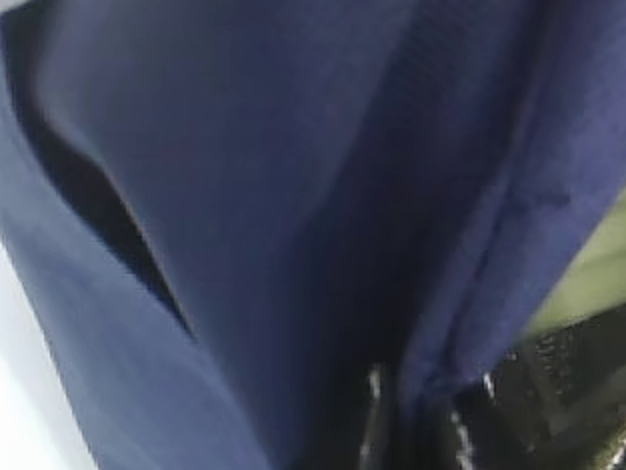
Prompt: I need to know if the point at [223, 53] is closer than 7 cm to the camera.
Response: no

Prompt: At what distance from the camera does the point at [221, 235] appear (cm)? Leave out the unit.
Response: 14.5

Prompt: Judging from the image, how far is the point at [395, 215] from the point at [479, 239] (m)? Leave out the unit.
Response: 0.016

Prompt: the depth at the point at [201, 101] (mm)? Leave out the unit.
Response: 141

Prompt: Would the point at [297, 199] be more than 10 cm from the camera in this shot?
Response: yes

